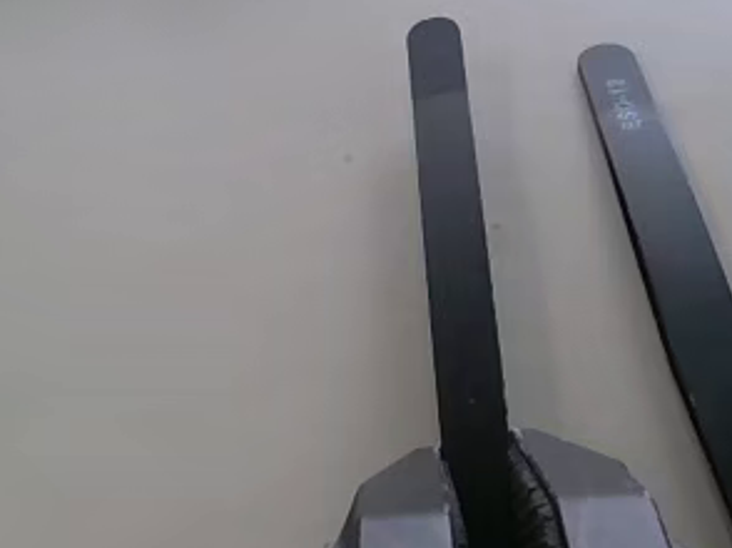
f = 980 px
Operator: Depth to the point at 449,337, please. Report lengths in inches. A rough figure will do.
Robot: 5 inches
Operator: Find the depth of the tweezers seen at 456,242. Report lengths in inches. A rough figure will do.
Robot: 5 inches
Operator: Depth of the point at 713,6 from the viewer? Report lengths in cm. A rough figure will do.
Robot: 16 centimeters
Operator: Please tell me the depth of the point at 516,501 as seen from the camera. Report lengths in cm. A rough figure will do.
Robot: 9 centimeters
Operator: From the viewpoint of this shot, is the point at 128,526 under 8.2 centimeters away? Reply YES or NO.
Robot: NO
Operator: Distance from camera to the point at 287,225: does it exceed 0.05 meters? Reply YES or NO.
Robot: YES
